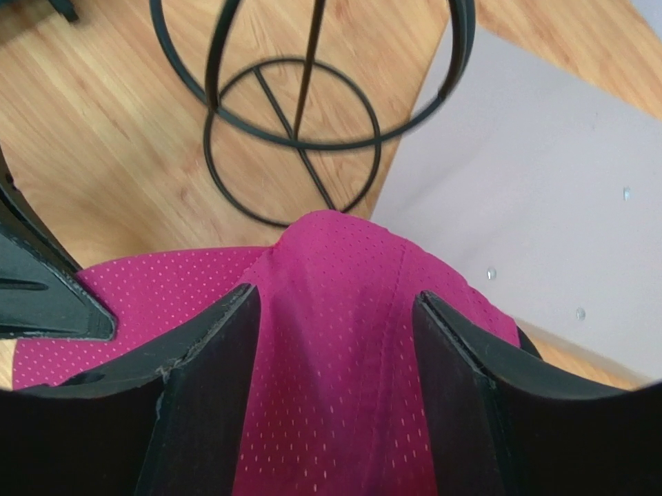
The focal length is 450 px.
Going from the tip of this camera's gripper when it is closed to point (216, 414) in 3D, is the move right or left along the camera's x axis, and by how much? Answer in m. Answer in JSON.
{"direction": "left", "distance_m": 0.027}

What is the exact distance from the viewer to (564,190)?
1.270 feet

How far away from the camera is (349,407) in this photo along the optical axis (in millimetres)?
146

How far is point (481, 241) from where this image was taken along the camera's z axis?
365mm

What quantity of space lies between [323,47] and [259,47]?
53 millimetres

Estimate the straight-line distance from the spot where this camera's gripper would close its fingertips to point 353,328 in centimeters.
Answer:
1.5

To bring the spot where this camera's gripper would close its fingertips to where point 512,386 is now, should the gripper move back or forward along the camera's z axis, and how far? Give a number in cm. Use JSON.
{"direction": "back", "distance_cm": 8.3}

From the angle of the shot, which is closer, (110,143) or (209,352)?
(209,352)

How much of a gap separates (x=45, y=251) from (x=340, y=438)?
14.9 centimetres

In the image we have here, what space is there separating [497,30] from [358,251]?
337mm

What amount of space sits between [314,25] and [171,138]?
15.3 centimetres

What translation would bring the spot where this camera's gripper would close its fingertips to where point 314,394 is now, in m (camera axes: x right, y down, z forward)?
(-0.007, 0.032, -0.001)

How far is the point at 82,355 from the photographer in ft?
0.683

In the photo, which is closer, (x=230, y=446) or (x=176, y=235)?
(x=230, y=446)

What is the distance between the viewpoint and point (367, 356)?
0.501 ft

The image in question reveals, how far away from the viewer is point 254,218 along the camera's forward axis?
356 mm

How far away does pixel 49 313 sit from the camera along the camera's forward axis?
7.76 inches

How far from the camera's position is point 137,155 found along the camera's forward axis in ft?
1.144

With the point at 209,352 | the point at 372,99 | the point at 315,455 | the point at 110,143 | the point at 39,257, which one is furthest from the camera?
the point at 372,99

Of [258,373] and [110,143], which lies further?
[110,143]

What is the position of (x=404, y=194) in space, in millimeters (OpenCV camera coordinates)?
(59, -43, 359)

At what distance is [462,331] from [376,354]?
2.27 inches

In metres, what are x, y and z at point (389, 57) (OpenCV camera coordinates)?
(0.051, -0.166, 0.384)

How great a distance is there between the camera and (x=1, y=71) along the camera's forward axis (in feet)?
1.111

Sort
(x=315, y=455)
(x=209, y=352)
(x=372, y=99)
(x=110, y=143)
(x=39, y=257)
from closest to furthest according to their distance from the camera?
(x=209, y=352), (x=315, y=455), (x=39, y=257), (x=110, y=143), (x=372, y=99)

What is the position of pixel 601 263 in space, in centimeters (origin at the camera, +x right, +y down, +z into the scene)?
(23.6, 1.3, 38.3)

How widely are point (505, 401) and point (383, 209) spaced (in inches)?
11.54
